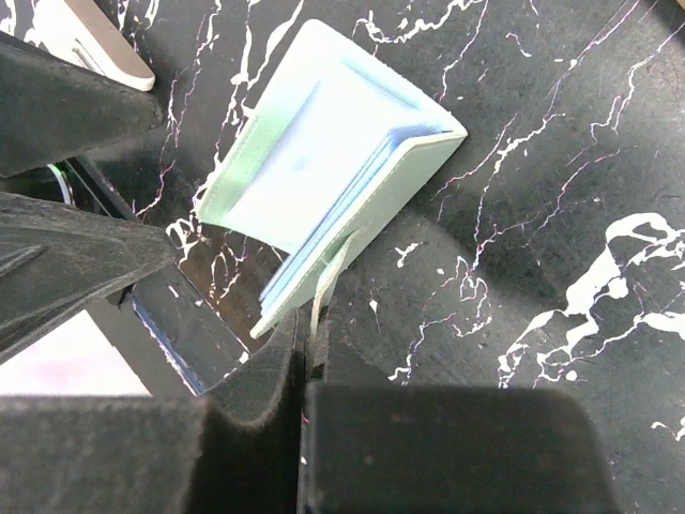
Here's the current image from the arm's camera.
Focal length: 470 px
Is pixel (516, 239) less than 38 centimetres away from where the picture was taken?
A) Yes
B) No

A

